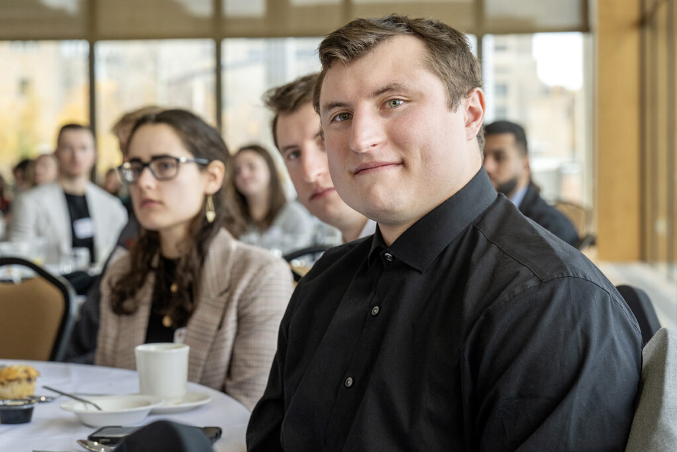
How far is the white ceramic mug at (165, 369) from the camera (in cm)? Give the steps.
Opposite edges: (164, 343), (164, 400)
Actual size parallel to the image plane: about 9.1 cm
Size in the image = 400 - 343 = 57 px
Focal length: about 1350 px
Depth = focal length * actual size / size in the image = 1350 * 9.1 / 57 = 215.5 cm
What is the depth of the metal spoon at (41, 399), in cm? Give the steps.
Opposite edges: (28, 399), (56, 398)
Actual size parallel to the image plane: about 4.4 cm
Size in the image = sqrt((56 - 28)^2 + (399 - 398)^2) = 28 px
Depth = focal length * actual size / size in the image = 1350 * 4.4 / 28 = 212.1 cm
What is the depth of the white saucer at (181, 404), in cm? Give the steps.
Opposite edges: (152, 413), (207, 393)
Actual size parallel to the image plane: about 9.1 cm
Size in the image = sqrt((207 - 152)^2 + (413 - 393)^2) = 59 px
Depth = focal length * actual size / size in the image = 1350 * 9.1 / 59 = 208.2 cm
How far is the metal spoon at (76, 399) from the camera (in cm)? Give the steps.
Opposite edges: (42, 385), (102, 408)
Actual size parallel to the image plane: about 9.8 cm
Size in the image = sqrt((102 - 42)^2 + (408 - 385)^2) = 64 px
Depth = focal length * actual size / size in the image = 1350 * 9.8 / 64 = 206.7 cm
